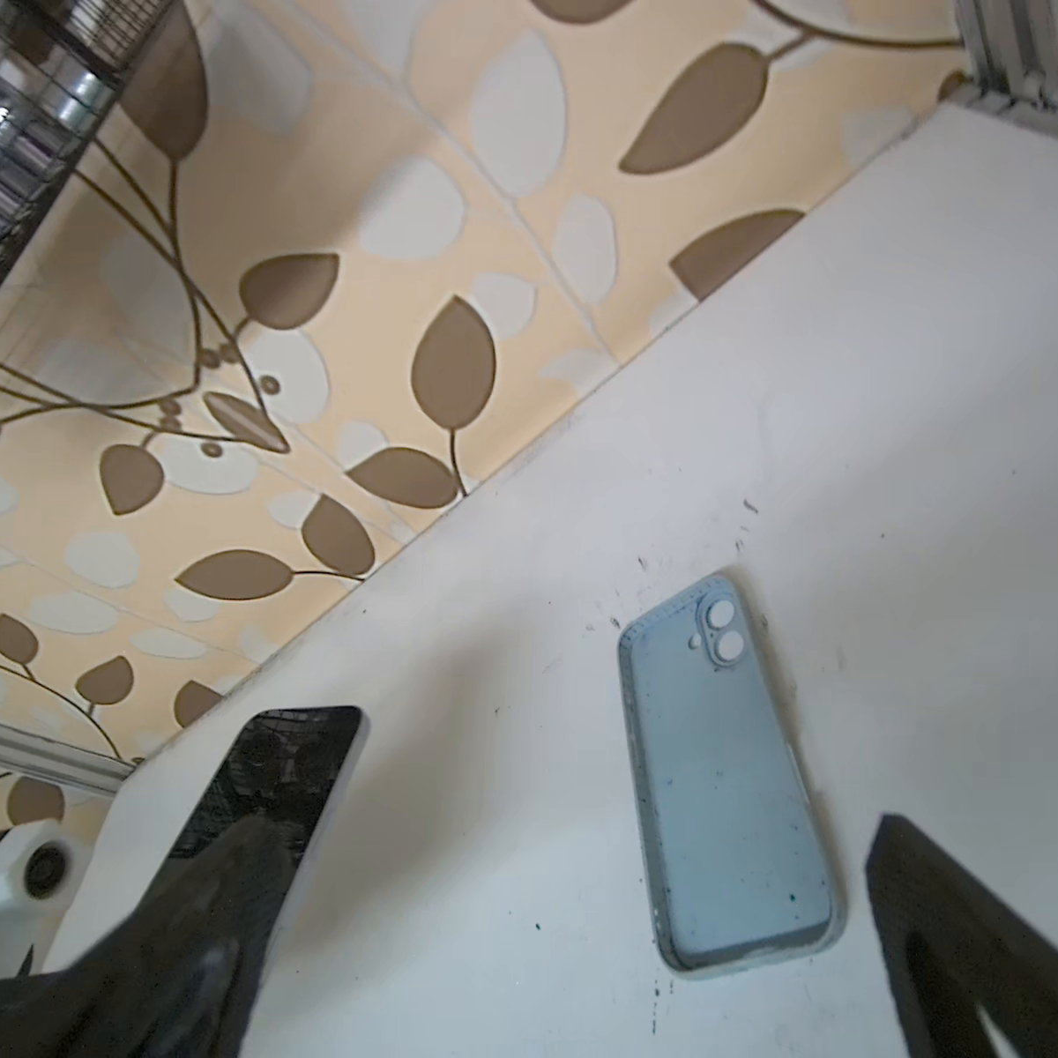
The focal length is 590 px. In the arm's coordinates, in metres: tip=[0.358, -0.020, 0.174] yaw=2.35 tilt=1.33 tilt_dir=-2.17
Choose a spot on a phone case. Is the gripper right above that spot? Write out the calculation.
Phone case: at (746, 905)
Spot straight below the gripper: (893, 998)
Offset right in the image ≈ -0.043 m
Offset up in the image ≈ 0.029 m
Image right, in the arm's axes = (cos(yaw), sin(yaw)) = (cos(2.35), sin(2.35)) = (-0.703, 0.711)
Image up, in the arm's axes = (-sin(yaw), cos(yaw)) = (-0.711, -0.703)
Move = offset right × image right + offset up × image up = -0.043 × (-0.703, 0.711) + 0.029 × (-0.711, -0.703) = (0.010, -0.051) m
Goal = tip + move = (0.358, -0.020) + (0.010, -0.051) = (0.368, -0.071) m
Distance to move = √(0.010² + (-0.051)²) = 0.052 m
Lined up (within 0.02 m)? 0.052 ≥ 0.02, so no
